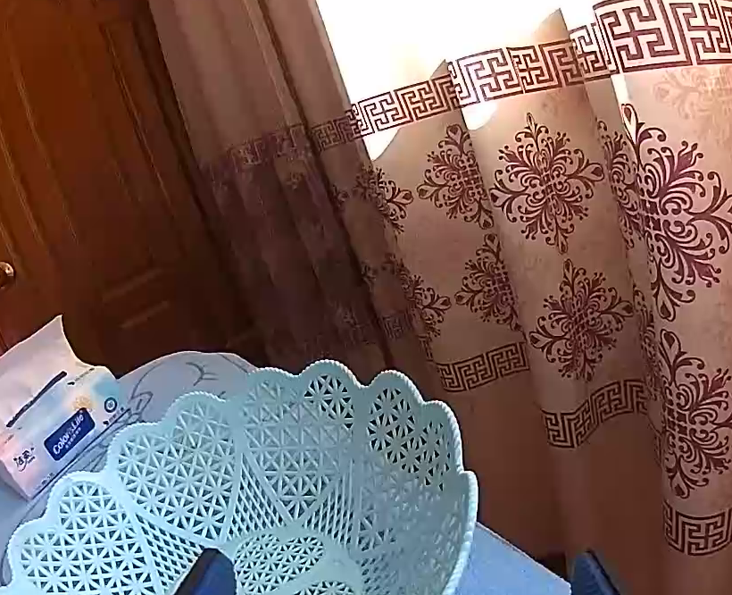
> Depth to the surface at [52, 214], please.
Its depth is about 1.236 meters.
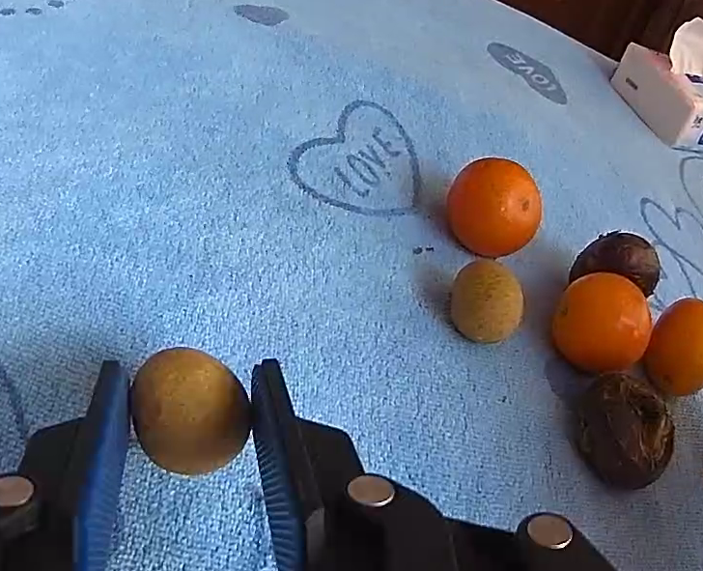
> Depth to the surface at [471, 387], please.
Its depth is about 0.192 meters.
